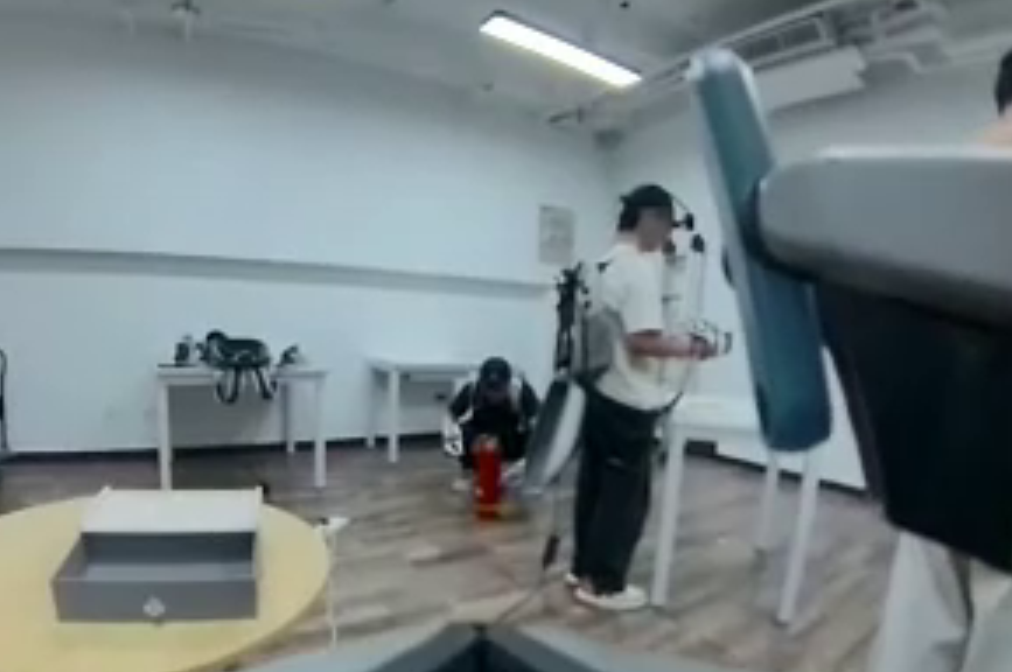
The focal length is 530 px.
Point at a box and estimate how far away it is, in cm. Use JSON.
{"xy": [152, 558], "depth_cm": 58.2}
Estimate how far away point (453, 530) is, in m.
2.386
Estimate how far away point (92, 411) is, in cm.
298.1
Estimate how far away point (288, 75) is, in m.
3.247
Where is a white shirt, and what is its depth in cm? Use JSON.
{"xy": [628, 285], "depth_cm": 165.3}
